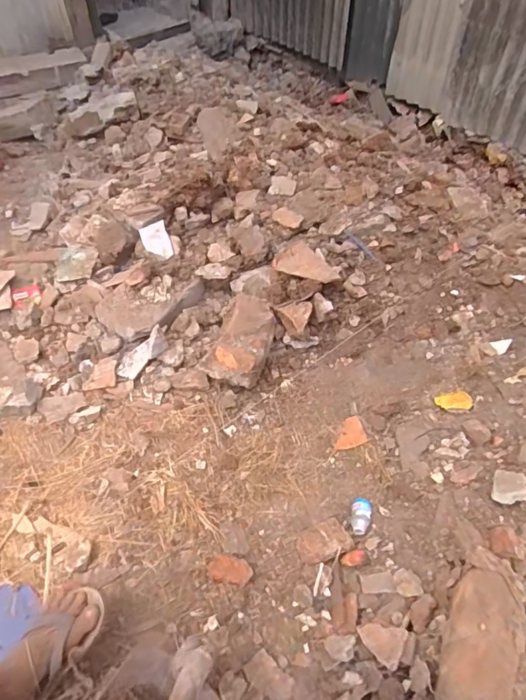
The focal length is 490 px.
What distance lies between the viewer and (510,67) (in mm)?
2310

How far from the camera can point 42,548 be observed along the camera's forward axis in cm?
108.0

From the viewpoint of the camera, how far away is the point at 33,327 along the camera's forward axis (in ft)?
4.897

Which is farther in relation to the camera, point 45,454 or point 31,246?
point 31,246

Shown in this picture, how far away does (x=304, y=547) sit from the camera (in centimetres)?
104.7

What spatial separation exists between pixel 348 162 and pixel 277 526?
1245 mm

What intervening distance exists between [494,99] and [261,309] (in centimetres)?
194.0

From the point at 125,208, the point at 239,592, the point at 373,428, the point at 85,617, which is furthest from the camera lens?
the point at 125,208

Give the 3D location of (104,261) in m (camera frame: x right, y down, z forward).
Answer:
(-0.515, -0.289, 1.591)

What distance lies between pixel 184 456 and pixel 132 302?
50.6 cm

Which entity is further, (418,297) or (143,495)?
(418,297)

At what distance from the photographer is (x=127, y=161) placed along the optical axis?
1937 millimetres

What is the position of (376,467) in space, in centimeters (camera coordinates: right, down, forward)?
(27.6, 28.5, 119.4)

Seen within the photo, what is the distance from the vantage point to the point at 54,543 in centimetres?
108.1

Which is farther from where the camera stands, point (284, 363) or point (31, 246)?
point (31, 246)

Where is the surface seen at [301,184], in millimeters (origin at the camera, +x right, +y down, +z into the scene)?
(129, -554, 1647)

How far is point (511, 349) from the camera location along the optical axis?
1434 mm

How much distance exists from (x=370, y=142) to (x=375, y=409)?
1459mm

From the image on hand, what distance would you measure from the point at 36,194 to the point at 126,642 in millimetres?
1618

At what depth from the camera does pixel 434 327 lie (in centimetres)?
149.1

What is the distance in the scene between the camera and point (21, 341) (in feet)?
4.790

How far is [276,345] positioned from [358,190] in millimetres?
602

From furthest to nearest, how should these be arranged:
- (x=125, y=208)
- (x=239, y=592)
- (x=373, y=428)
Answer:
(x=125, y=208) → (x=373, y=428) → (x=239, y=592)
